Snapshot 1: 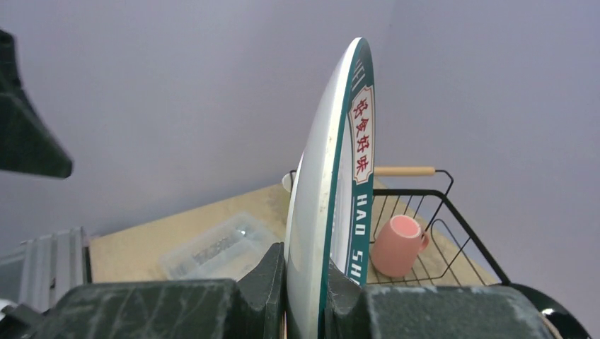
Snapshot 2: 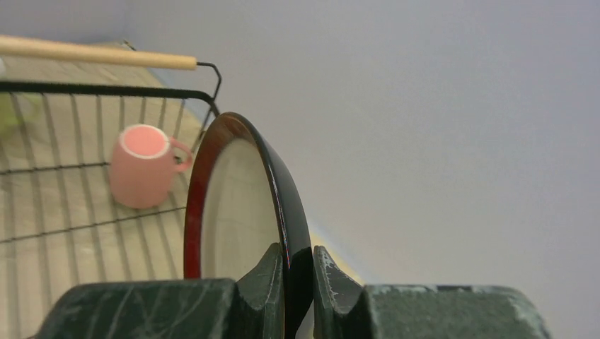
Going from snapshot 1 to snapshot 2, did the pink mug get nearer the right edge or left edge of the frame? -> left edge
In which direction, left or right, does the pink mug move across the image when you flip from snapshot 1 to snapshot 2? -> left
